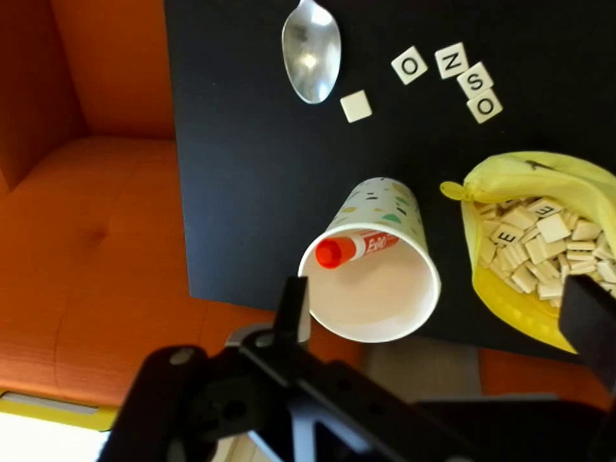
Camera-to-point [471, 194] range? 0.304 metres.
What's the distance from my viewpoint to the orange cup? Not found.
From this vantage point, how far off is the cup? 0.311 metres.
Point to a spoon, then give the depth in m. [312, 54], 0.322 metres
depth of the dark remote No dark remote in this image.
